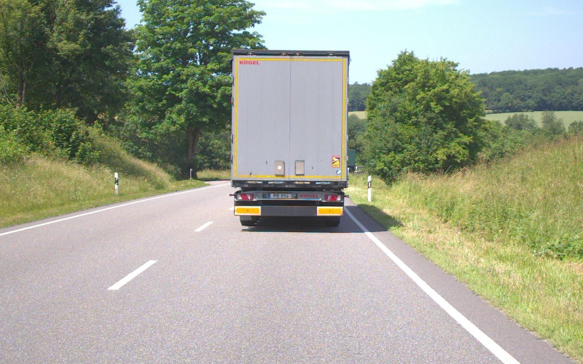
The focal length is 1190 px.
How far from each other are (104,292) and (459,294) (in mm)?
4171

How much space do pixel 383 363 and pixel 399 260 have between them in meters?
9.54

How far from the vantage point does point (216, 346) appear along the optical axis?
988 centimetres

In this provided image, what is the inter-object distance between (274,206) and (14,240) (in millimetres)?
6115

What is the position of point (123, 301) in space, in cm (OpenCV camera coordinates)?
(-184, 131, 1307)

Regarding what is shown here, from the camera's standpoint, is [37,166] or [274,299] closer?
[274,299]

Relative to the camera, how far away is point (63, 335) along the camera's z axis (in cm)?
1041

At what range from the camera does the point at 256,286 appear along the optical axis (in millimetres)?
14597

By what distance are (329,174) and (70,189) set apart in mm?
19892

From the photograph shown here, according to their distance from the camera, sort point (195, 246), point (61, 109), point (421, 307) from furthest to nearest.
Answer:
point (61, 109)
point (195, 246)
point (421, 307)

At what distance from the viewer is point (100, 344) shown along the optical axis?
9895 millimetres

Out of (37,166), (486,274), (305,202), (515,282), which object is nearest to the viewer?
(515,282)

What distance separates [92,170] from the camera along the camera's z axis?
5120 cm

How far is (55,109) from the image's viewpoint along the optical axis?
2505 inches

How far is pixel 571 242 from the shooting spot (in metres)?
18.8

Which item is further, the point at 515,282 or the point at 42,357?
the point at 515,282

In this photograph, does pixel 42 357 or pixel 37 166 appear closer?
pixel 42 357

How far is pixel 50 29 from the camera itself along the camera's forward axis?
6583cm

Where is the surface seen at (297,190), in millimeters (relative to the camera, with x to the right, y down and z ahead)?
(140, 209, 28441)

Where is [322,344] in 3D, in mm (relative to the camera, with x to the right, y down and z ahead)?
(264, 1371, 10071)

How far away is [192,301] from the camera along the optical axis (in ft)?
42.9

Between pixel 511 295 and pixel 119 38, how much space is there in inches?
2254

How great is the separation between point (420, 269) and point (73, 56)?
171ft
